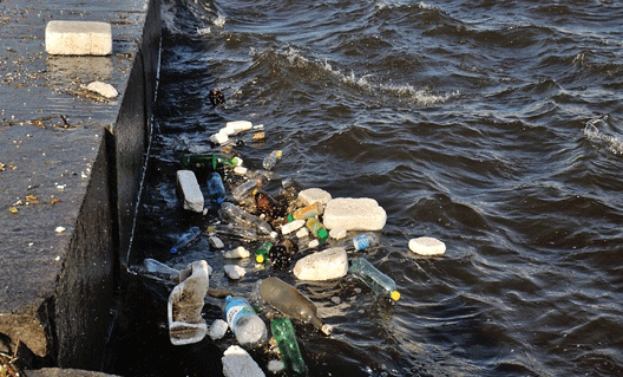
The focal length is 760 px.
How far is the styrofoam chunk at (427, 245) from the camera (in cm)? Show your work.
Endpoints: (407, 246), (446, 246)
Real size ≈ 32.2 cm
Size in pixels = 446 - 407 = 39 px
Depth = focal length · real size / size in pixels = 760 · 32.2 / 39 = 627.5 cm
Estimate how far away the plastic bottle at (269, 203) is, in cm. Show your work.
Endpoints: (254, 195), (284, 215)
Real size ≈ 33.1 cm
Size in pixels = √((284 - 254)² + (215 - 195)²) = 36 px
Depth = focal length · real size / size in pixels = 760 · 33.1 / 36 = 698.8 cm
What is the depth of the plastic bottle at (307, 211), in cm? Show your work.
Endpoints: (288, 219), (323, 207)
Real size ≈ 33.2 cm
Size in pixels = √((323 - 288)² + (219 - 207)²) = 37 px
Depth = focal length · real size / size in pixels = 760 · 33.2 / 37 = 681.9 cm
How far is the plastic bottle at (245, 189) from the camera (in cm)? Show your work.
Endpoints: (232, 197), (262, 179)
Real size ≈ 34.5 cm
Size in pixels = √((262 - 232)² + (197 - 179)²) = 35 px
Depth = focal length · real size / size in pixels = 760 · 34.5 / 35 = 749.1 cm
